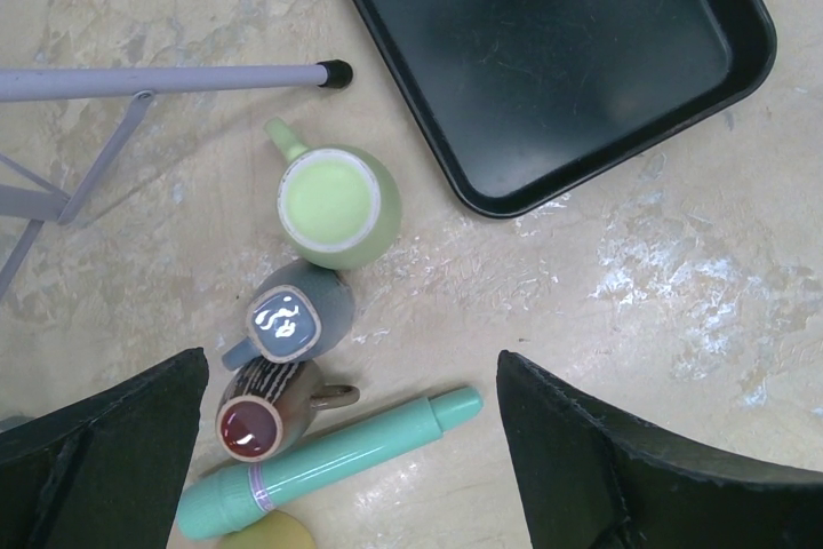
Camera's view: is leftward or rightward the way to push the thin metal stand leg at pixel (1, 283) so it ends up touching the green mug at pixel (338, 200)?
a) rightward
b) leftward
a)
If you cropped inward from the left edge of this photo, which would be cut off first, the thin metal stand leg at pixel (1, 283) or the green mug at pixel (338, 200)?
a) the green mug
b) the thin metal stand leg
b)
Placing a thin print of this photo face up on a lightbox and looking down, which side would the brown striped mug at pixel (278, 394) appear on: left or right?
a) left
b) right
a)
In pixel coordinates with the origin at the top-left and y increasing downward, which has the larger y value: the thin metal stand leg at pixel (1, 283) or the brown striped mug at pixel (278, 394)?
a) the brown striped mug
b) the thin metal stand leg
a)
